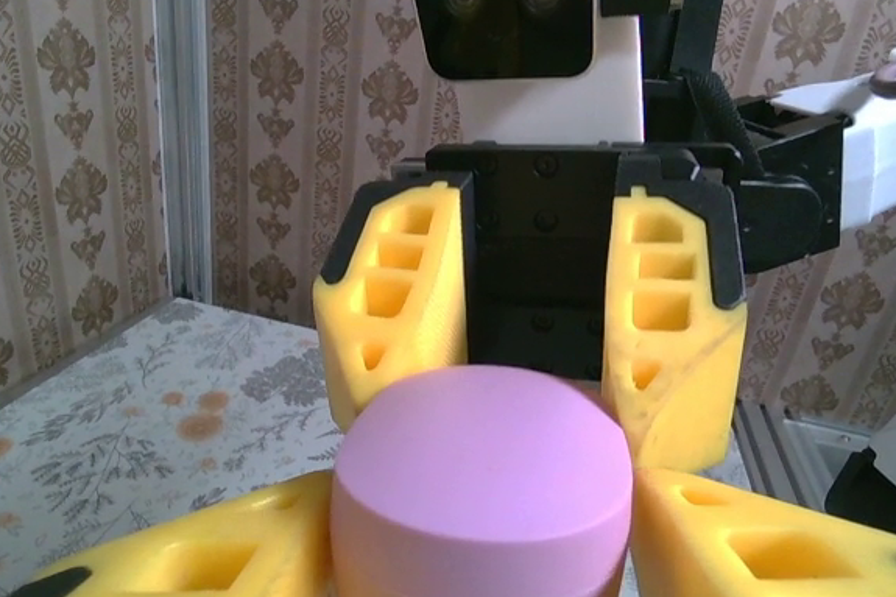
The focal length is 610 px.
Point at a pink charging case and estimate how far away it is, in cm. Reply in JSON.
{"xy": [480, 513], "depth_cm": 6.5}
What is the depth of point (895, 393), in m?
0.709
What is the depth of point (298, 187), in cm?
76.5
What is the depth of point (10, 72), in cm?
53.3
